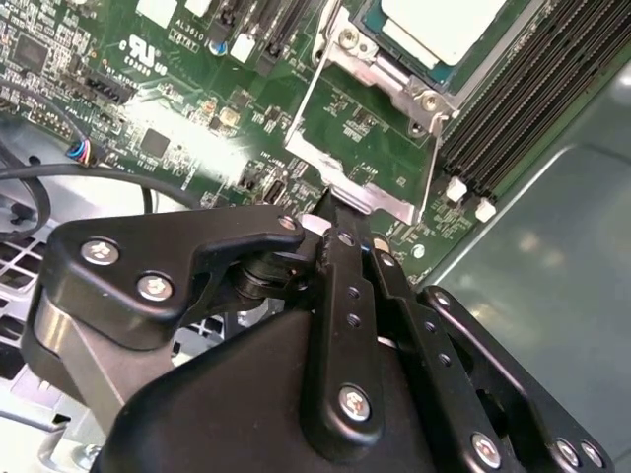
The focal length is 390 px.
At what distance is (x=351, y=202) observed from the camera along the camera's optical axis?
6.39 inches

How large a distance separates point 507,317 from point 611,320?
0.192 feet

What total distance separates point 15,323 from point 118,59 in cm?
12.3

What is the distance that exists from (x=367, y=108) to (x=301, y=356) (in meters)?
0.137

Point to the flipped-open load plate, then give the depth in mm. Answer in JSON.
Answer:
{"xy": [351, 189], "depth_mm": 165}

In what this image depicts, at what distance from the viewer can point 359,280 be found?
10.4 centimetres

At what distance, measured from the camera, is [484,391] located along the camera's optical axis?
0.341ft

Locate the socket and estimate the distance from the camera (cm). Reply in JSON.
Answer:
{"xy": [380, 69], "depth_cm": 17.1}

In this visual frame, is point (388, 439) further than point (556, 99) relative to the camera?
No

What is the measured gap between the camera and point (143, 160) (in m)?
0.189

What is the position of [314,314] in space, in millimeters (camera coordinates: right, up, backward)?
(0, -19, -92)

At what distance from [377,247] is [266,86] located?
0.292ft

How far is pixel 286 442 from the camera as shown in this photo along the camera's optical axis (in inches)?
2.39

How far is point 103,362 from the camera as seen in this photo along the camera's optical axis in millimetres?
66

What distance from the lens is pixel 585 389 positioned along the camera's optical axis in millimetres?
237

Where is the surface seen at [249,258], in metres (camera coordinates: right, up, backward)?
(-0.018, -0.007, -0.112)

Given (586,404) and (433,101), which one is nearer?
(433,101)

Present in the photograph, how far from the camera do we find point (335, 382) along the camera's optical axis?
67 millimetres

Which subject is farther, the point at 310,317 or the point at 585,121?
the point at 585,121
